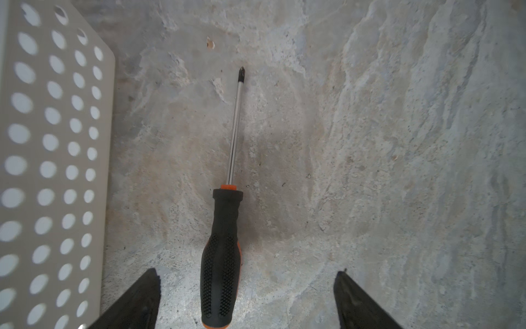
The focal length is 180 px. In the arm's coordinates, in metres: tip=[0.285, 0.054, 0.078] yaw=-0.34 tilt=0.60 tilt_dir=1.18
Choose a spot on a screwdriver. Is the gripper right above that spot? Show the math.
Screwdriver: at (222, 270)
Where the gripper would land: (256, 243)
Error right in the image ≈ -0.024 m
Error up in the image ≈ -0.012 m
Image right, in the arm's axes = (cos(yaw), sin(yaw)) = (cos(-0.34), sin(-0.34)) = (0.943, -0.333)
Image up, in the arm's axes = (-sin(yaw), cos(yaw)) = (0.333, 0.943)
Move = error right × image right + error up × image up = -0.024 × (0.943, -0.333) + (-0.012) × (0.333, 0.943) = (-0.027, -0.003) m
New position = tip + move = (0.285, 0.054) + (-0.027, -0.003) = (0.258, 0.051) m
Length of the move = √((-0.027)² + (-0.003)²) = 0.027 m
Lined up (within 0.02 m)? 0.027 ≥ 0.02, so no
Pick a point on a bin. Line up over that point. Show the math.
Bin: at (42, 170)
Where the gripper would land: (256, 243)
Error right in the image ≈ -0.121 m
Error up in the image ≈ 0.051 m
Image right, in the arm's axes = (cos(yaw), sin(yaw)) = (cos(-0.34), sin(-0.34)) = (0.943, -0.333)
Image up, in the arm's axes = (-sin(yaw), cos(yaw)) = (0.333, 0.943)
Move = error right × image right + error up × image up = -0.121 × (0.943, -0.333) + 0.051 × (0.333, 0.943) = (-0.097, 0.088) m
New position = tip + move = (0.285, 0.054) + (-0.097, 0.088) = (0.188, 0.142) m
Length of the move = √((-0.097)² + 0.088²) = 0.131 m
Lined up before the move (within 0.02 m)? 0.131 ≥ 0.02, so no
